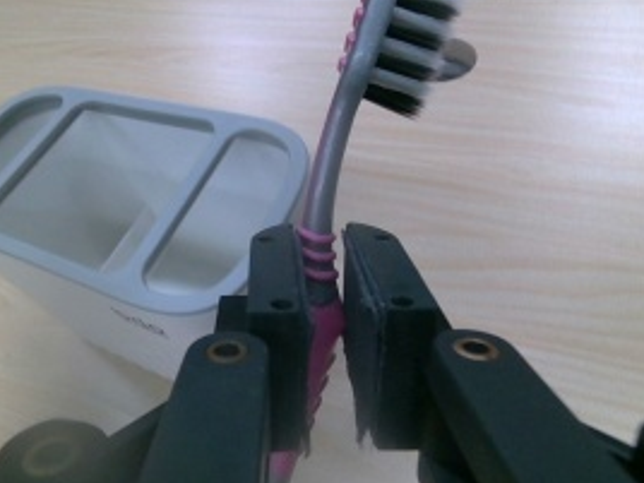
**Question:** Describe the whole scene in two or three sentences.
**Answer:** A dark two-fingered gripper is at a pink and grey toothbrush with dark and light bristles, positioned between its jaws. To the left is a white container with a grey divided rim. Both are above or on a pale wood-grain surface.

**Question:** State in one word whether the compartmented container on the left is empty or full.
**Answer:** Empty

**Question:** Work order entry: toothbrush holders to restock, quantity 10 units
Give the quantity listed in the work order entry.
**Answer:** 10 units

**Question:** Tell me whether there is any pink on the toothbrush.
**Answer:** Yes, it has pink parts.

**Question:** From where the camera stands, is the point at (513, 169) or the point at (80, 210) closer? Return JSON.
**Answer:** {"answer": "point at (80, 210)"}

